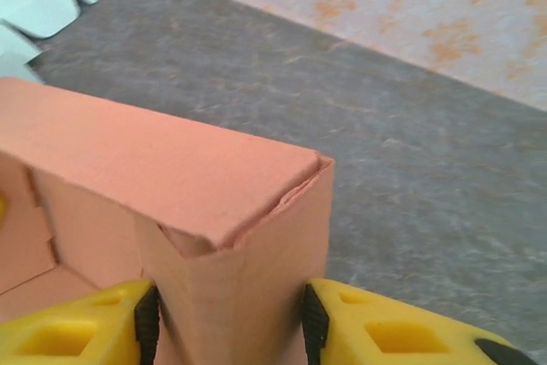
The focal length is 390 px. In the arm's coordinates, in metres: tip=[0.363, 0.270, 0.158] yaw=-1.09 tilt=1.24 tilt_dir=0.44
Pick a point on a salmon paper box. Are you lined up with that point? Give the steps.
Salmon paper box: pixel (119, 192)
Going straight down, the gripper lands at: (231, 296)
Error right in the image ≈ -0.026 m
Error up in the image ≈ 0.010 m
Image right, in the arm's axes = (cos(yaw), sin(yaw)) = (cos(-1.09), sin(-1.09)) = (0.462, -0.887)
Image up, in the arm's axes = (-sin(yaw), cos(yaw)) = (0.887, 0.462)
Move = error right × image right + error up × image up = -0.026 × (0.462, -0.887) + 0.010 × (0.887, 0.462) = (-0.003, 0.028) m
New position = tip + move = (0.363, 0.270) + (-0.003, 0.028) = (0.360, 0.298) m
Distance to move = √((-0.003)² + 0.028²) = 0.028 m
Lined up (within 0.02 m)? 0.028 ≥ 0.02, so no
